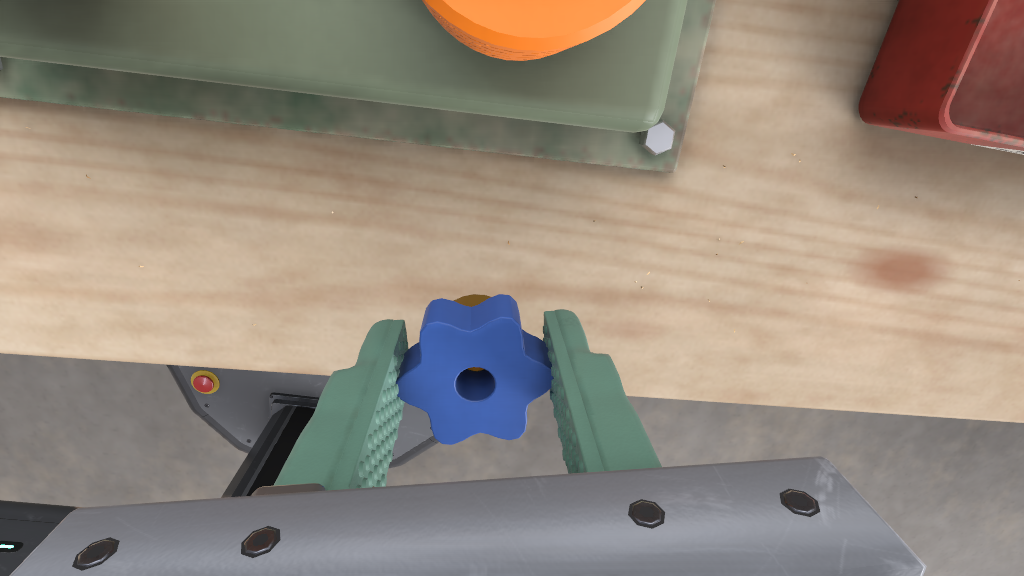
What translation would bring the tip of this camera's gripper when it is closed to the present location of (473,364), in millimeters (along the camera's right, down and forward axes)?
(1, 3, -26)

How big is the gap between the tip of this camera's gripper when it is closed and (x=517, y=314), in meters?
0.029

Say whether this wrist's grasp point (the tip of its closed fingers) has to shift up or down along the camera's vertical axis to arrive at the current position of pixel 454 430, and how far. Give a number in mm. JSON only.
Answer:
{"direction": "down", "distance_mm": 23}

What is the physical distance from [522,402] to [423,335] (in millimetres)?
34

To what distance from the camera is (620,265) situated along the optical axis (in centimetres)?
23.8

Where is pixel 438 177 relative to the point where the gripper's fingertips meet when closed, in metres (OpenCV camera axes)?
(-0.020, -0.065, 0.056)

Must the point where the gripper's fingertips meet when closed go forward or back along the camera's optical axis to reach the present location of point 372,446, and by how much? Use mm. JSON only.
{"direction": "back", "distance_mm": 55}

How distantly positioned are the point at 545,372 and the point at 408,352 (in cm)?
4.1

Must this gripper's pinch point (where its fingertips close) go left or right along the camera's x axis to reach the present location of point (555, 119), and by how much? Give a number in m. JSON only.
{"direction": "right", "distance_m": 0.025}

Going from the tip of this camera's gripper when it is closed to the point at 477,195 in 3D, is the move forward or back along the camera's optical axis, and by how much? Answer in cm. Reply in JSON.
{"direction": "forward", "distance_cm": 5.9}

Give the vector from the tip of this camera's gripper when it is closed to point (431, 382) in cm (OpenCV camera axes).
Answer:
(-1.1, 0.8, -2.4)

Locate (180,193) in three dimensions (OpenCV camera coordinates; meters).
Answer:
(-0.140, -0.040, 0.214)

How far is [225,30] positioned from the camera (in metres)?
0.139

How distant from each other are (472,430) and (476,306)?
3.6 centimetres

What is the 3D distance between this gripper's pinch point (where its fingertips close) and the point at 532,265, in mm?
81

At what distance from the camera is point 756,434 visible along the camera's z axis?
1318 mm

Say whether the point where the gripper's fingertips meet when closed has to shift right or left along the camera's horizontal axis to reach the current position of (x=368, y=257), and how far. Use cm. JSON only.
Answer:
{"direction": "left", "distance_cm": 5.4}

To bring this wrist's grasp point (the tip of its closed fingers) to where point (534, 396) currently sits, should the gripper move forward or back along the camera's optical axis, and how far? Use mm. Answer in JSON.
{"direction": "back", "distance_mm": 21}

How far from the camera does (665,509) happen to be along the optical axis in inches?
2.67

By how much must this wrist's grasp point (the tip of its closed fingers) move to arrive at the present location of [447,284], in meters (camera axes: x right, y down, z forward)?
(-0.019, -0.019, 0.074)
